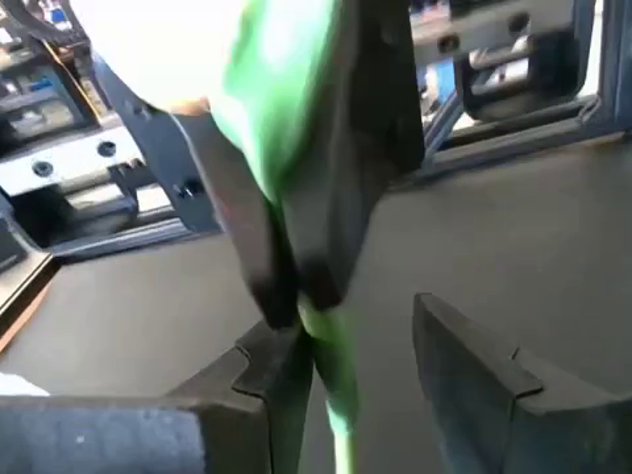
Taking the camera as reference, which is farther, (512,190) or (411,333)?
(512,190)

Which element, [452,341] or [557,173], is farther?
[557,173]

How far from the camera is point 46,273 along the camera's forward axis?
1.919ft

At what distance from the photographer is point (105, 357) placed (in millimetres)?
411

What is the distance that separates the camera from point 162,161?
0.363ft

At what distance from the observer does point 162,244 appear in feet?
1.846

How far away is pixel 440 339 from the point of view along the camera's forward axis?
84mm

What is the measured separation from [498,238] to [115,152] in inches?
13.16

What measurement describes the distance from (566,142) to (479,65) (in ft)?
1.303

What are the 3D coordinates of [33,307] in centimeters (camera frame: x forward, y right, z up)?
(53.5, -35.0, -8.8)

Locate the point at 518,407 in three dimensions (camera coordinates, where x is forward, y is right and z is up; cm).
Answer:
(5.8, 2.8, -2.4)

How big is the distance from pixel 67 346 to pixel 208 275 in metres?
0.159

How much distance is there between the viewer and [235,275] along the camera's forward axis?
1.496ft

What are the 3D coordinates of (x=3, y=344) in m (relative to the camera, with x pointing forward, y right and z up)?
(0.486, -0.352, -0.121)

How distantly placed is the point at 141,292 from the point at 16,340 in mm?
151

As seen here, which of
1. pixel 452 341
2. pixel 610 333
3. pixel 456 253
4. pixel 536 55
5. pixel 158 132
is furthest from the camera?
pixel 456 253

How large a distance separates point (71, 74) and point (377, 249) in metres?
0.326

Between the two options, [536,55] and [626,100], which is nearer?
[536,55]

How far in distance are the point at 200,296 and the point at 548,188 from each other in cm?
36.5

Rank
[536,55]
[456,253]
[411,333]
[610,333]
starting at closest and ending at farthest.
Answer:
1. [536,55]
2. [610,333]
3. [411,333]
4. [456,253]

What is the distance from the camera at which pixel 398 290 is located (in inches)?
14.22

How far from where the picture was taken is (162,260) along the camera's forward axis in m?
0.530

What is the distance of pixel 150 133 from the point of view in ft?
0.348
